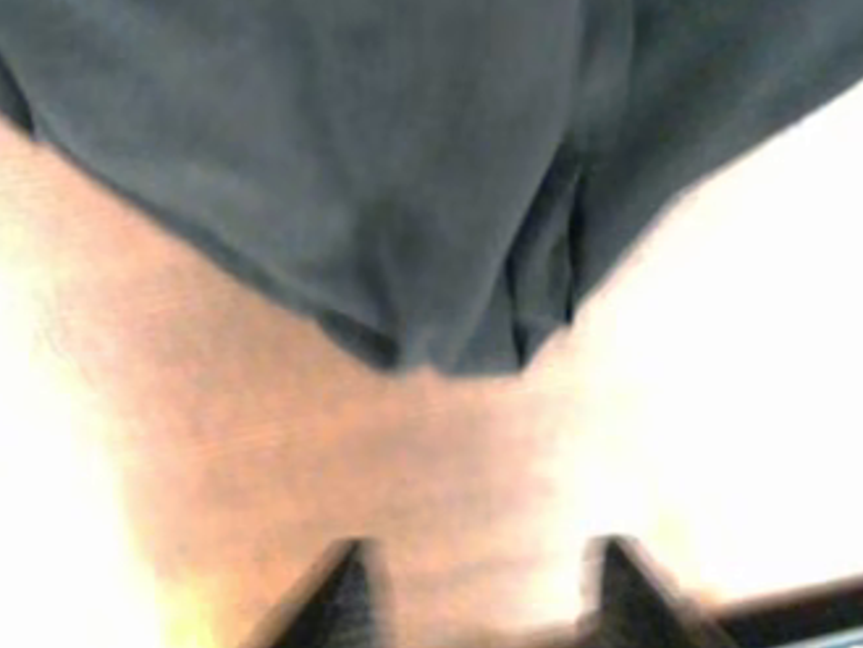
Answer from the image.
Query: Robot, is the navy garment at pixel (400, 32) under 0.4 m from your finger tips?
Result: yep
